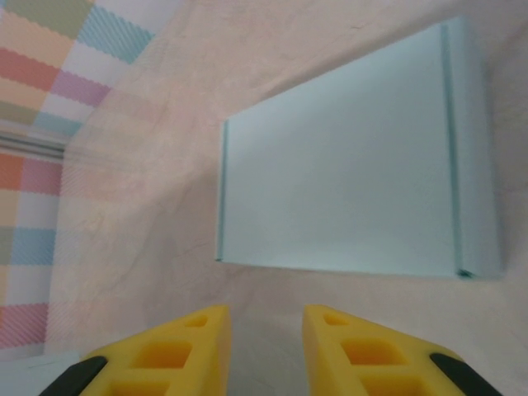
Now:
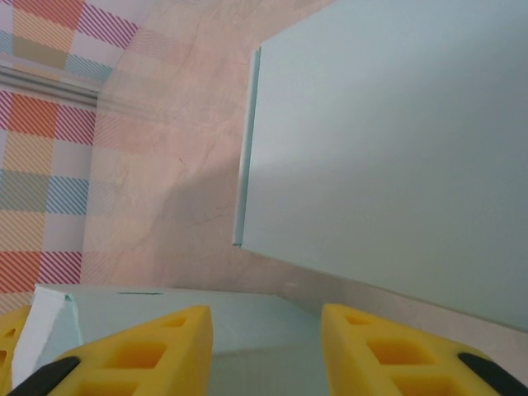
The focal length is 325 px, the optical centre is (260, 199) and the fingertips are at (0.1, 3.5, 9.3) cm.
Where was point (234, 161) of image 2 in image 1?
[210, 200]
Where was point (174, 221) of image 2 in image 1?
[155, 256]
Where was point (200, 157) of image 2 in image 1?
[177, 200]
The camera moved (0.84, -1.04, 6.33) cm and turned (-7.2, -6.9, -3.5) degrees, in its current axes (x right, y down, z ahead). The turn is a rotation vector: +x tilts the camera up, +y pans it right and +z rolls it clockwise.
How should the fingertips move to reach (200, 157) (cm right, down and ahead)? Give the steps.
In image 1: (177, 200)
Lens distortion: small
Corrected for the turn = (177, 200) rotated by (7.2, 6.9, 3.5) degrees = (218, 156)
Shift in x = 218 − 200 = 18 px
Pixels from centre = 218 − 260 = -42 px
Depth = (focal length × move right − pixels from centre × move ahead) ÷ shift = (325 × 0.84 − (-42) × 6.33) ÷ 18 = (273 − (-265.86)) ÷ 18 = 538.86 ÷ 18 = 29.9 cm
Right of the camera = (x − centre x) × depth ÷ focal length = (200 − 260) × 29.9 ÷ 325 = -5.5 cm
Down from the camera = (y − centre y) × depth ÷ focal length = (157 − 199) × 29.9 ÷ 325 = -3.9 cm
Offset = (right, down, depth) − fingertips = (-5.5, -3.9, 29.9) − (0.1, 3.5, 9.3) = (-5.6, -7.4, 20.6) cm
Would closing now pinch that exact spot? no
